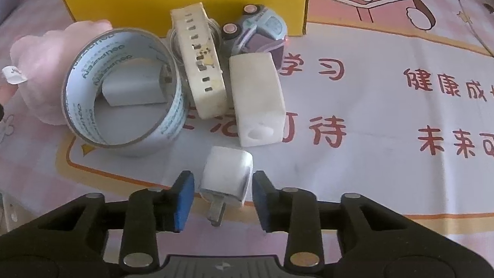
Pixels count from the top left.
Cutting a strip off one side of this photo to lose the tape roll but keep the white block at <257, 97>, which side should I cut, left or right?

left

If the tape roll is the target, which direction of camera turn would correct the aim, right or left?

left

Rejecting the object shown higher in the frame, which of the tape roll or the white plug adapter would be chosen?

the white plug adapter

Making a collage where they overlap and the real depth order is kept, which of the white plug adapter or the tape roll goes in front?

the white plug adapter

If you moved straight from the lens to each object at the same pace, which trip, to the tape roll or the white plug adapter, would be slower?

the tape roll

